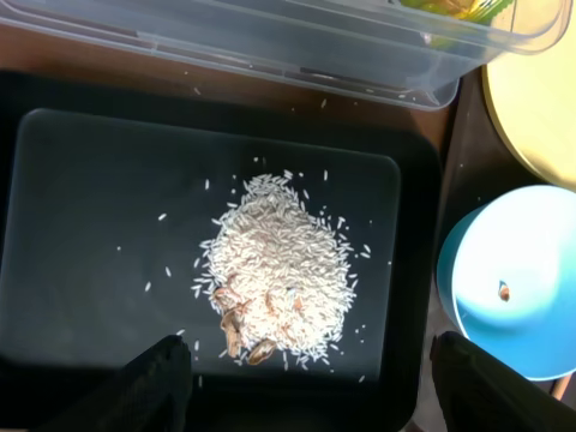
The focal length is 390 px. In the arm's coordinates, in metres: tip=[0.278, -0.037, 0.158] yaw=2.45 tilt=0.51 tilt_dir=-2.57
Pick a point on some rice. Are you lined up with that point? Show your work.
Rice: pixel (280, 271)
Spot straight below the gripper: (264, 274)
Error right in the picture ≈ 0.010 m
Error up in the picture ≈ 0.002 m
Picture right, in the arm's axes = (cos(yaw), sin(yaw)) = (cos(2.45), sin(2.45)) = (-0.770, 0.638)
Picture up, in the arm's axes = (-sin(yaw), cos(yaw)) = (-0.638, -0.770)
Move = error right × picture right + error up × picture up = 0.010 × (-0.770, 0.638) + 0.002 × (-0.638, -0.770) = (-0.009, 0.005) m
Goal = tip + move = (0.278, -0.037) + (-0.009, 0.005) = (0.269, -0.032) m
Distance to move = √((-0.009)² + 0.005²) = 0.010 m
Lined up (within 0.02 m)? 0.010 < 0.02, so yes
